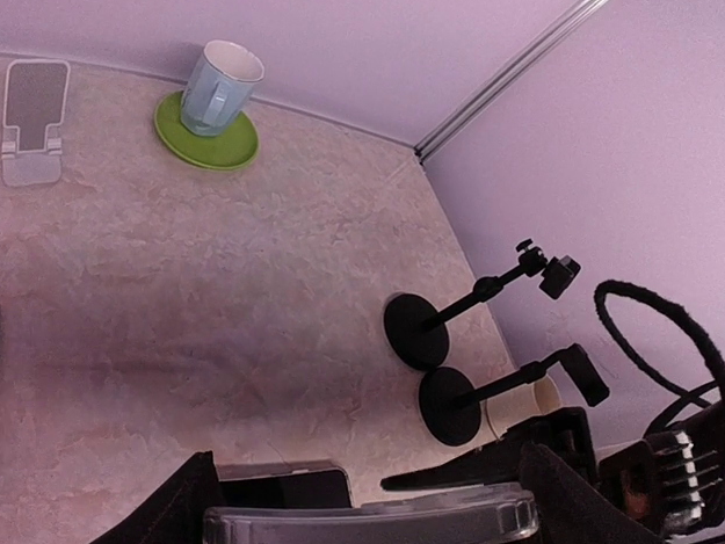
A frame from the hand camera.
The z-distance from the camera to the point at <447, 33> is 63.1 centimeters.
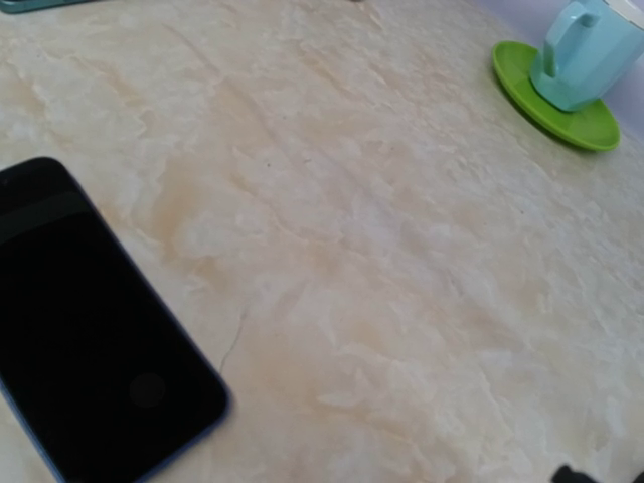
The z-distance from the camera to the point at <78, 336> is 18.4 centimeters.
